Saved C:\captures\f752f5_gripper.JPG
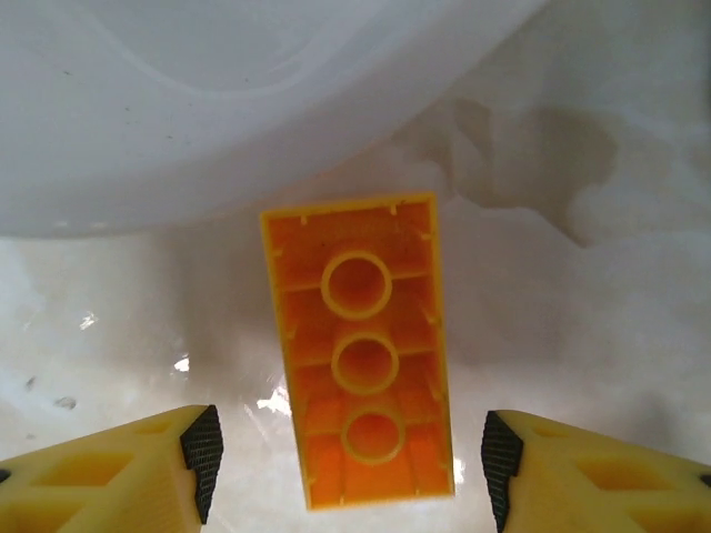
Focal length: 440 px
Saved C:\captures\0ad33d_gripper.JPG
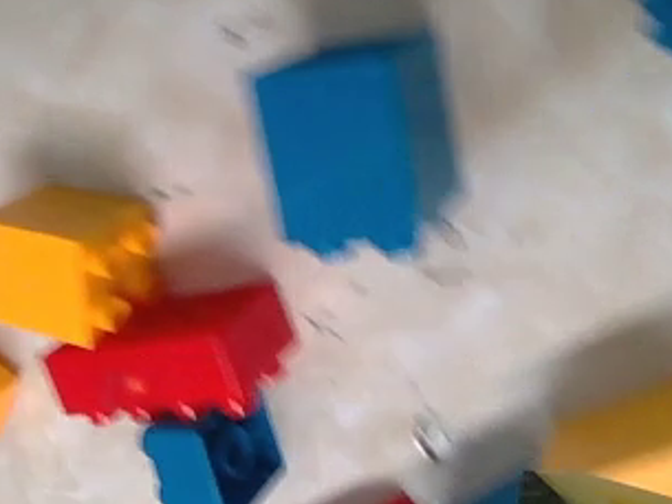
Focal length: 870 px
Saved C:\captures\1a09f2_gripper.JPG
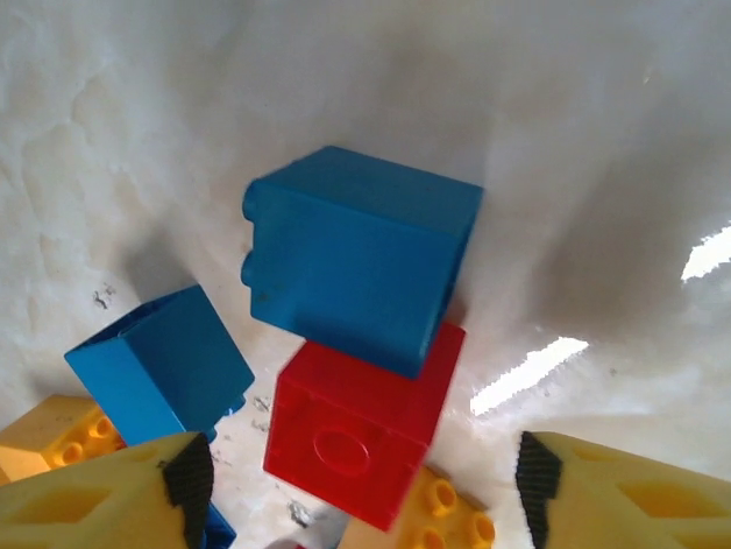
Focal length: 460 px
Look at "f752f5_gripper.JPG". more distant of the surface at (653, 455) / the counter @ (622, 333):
counter @ (622, 333)
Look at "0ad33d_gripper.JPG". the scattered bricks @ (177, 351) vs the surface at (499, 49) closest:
surface at (499, 49)
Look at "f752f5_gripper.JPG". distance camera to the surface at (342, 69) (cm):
9.2
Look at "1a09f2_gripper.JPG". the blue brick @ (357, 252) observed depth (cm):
8.2
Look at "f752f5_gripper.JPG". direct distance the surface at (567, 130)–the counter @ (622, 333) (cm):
5.2
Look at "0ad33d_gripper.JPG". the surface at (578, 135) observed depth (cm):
18.7
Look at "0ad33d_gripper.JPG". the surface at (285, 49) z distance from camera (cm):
20.7
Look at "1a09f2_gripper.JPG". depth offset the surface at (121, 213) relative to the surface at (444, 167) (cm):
4.3
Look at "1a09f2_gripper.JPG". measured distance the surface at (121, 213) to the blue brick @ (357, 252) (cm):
10.0
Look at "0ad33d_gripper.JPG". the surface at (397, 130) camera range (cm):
16.9
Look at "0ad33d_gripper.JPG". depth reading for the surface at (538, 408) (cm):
21.5
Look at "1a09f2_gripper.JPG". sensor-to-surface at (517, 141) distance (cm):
9.4
